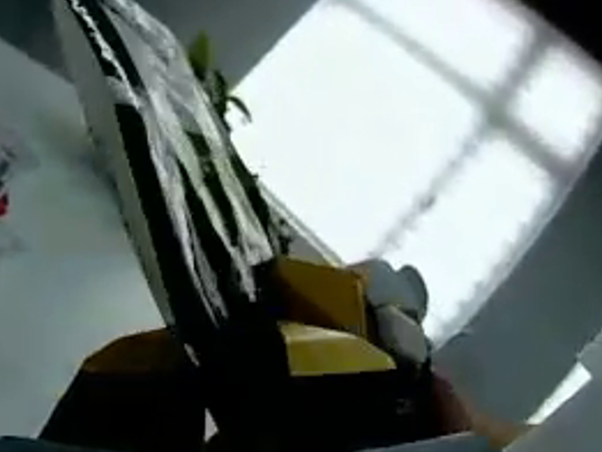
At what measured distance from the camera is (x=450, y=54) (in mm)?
2441

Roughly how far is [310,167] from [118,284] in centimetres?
188.0

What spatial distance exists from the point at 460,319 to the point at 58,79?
207.0 cm

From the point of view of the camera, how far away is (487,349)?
229.8 centimetres

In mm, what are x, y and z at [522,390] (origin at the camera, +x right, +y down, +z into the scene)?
(1148, 893, 2251)

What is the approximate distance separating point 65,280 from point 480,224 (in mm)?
2166

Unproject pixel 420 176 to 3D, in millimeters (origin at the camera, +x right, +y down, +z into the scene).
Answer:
(607, -231, 2416)

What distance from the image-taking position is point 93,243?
2.322 feet

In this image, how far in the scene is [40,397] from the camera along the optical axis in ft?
1.168

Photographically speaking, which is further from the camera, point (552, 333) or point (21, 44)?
point (21, 44)

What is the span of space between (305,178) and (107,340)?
200.3cm

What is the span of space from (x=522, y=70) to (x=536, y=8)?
1.358ft

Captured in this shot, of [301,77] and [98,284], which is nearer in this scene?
[98,284]

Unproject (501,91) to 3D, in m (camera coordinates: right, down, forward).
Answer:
(1.093, -0.660, 2.395)

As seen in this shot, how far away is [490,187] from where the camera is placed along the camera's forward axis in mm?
2368

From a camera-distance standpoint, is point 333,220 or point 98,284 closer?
point 98,284

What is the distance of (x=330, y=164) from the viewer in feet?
8.106

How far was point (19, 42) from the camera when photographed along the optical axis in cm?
254.4

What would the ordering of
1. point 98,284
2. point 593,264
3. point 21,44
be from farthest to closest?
point 21,44
point 593,264
point 98,284

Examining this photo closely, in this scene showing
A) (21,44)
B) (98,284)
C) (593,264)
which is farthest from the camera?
(21,44)

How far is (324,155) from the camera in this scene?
248.0cm

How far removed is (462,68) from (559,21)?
2.312 feet

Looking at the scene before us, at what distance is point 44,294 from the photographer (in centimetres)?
48.7
